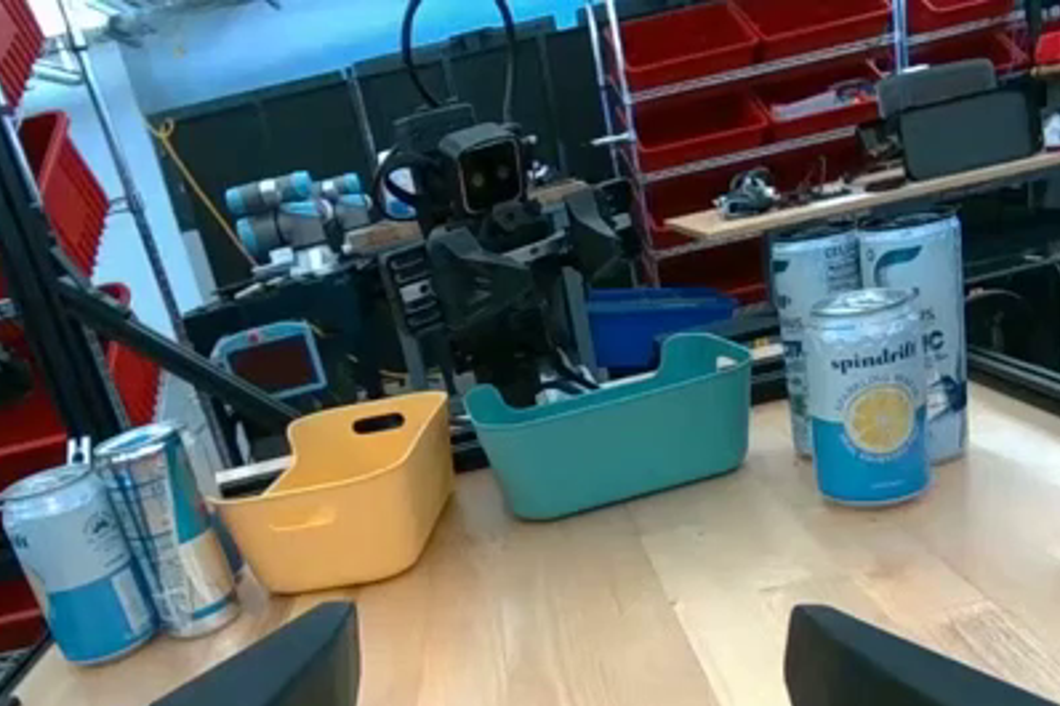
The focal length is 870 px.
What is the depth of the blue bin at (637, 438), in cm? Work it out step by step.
Actual size ≈ 18.7 cm
Edges: (488, 460), (748, 391)
Apparent size = √((748 - 488)² + (460 - 391)²) = 269 px
Distance from the camera = focal length × actual size / apparent size = 870 × 18.7 / 269 = 60.5 cm
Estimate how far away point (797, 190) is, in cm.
310.4
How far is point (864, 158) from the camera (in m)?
3.18
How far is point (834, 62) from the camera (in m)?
3.48
